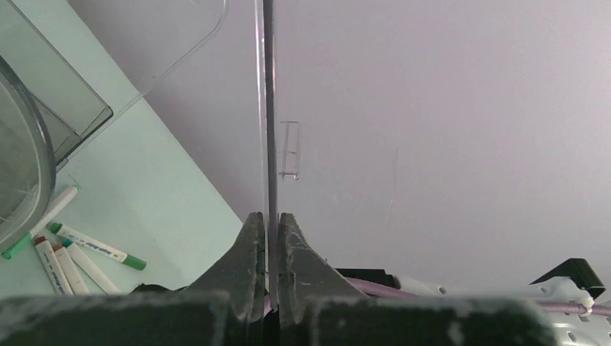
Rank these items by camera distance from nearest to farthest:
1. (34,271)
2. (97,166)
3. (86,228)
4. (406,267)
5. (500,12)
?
(34,271), (86,228), (97,166), (500,12), (406,267)

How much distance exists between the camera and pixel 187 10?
668 mm

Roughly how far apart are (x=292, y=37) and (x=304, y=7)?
0.05 meters

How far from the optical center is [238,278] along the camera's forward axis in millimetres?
84

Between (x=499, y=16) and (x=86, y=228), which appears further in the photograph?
(x=499, y=16)

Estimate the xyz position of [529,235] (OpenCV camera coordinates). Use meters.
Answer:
(0.392, 0.110, 0.732)

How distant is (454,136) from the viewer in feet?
2.25

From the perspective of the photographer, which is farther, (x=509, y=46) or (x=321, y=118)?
(x=321, y=118)

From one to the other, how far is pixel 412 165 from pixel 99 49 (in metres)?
0.57

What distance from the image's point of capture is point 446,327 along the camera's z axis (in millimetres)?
33

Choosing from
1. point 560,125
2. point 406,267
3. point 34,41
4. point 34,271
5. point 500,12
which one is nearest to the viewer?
point 34,41

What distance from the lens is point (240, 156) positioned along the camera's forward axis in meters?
0.76

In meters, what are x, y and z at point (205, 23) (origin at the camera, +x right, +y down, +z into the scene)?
(-0.171, -0.254, 0.672)

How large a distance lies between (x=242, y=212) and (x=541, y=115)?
0.55 metres

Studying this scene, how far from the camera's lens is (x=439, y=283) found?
2.616ft

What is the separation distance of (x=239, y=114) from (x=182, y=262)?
0.29 m

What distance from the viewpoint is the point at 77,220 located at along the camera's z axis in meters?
0.46

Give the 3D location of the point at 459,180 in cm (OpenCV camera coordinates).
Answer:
(26.3, 1.4, 71.3)

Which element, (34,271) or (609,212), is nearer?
(34,271)

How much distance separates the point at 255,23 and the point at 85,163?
34.7 cm

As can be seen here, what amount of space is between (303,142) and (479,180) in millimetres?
309

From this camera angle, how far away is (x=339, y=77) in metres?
0.68

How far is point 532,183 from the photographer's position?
69.5cm
